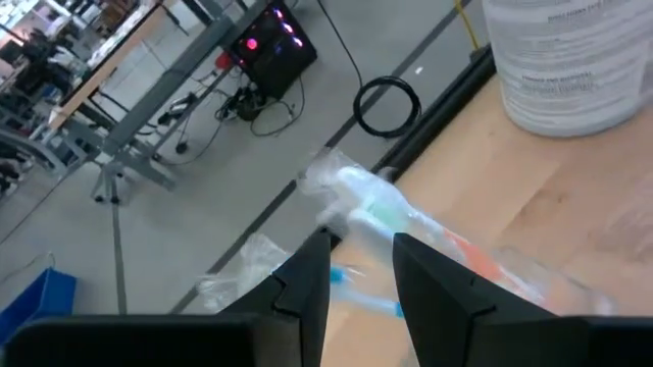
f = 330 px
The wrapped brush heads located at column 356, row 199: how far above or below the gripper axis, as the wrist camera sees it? About 0.3 inches up.
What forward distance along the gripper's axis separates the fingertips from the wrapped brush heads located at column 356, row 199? 0.8 inches.
